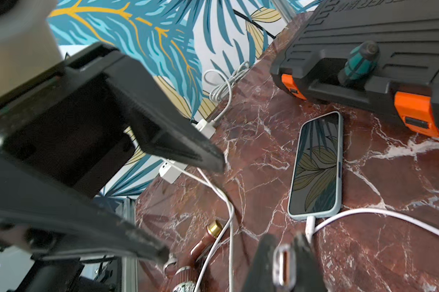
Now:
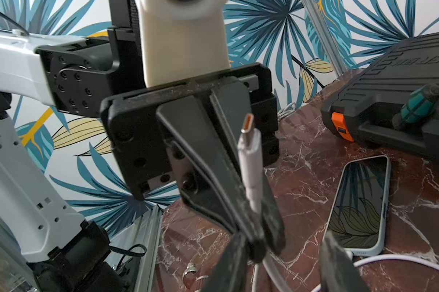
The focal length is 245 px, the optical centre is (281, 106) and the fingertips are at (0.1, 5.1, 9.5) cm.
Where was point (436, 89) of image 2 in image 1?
[373, 47]
